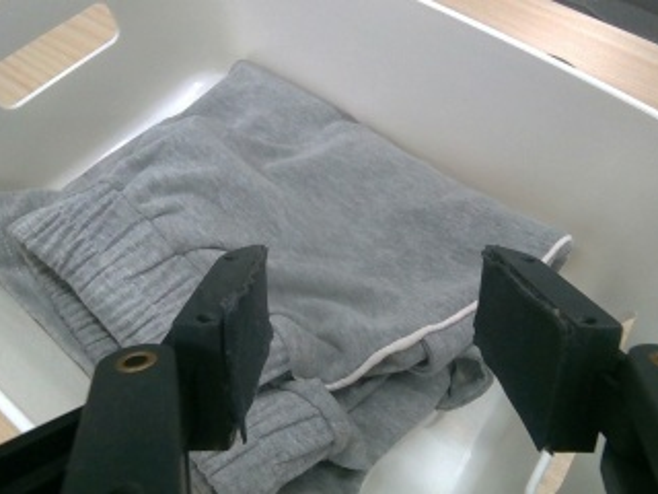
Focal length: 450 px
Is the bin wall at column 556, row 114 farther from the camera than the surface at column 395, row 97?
no
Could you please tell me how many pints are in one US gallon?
Eight pints
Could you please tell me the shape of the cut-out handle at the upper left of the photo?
An elongated, rounded slot
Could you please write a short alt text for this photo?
A robot gripper reaches toward grey clothing with white piping in a white bin.
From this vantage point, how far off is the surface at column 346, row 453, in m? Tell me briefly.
The surface at column 346, row 453 sits 0.157 m from the camera.
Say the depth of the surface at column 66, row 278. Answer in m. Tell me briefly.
The distance between the lens and the surface at column 66, row 278 is 0.188 m.
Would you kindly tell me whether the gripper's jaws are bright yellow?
No, the gripper's jaws are black.
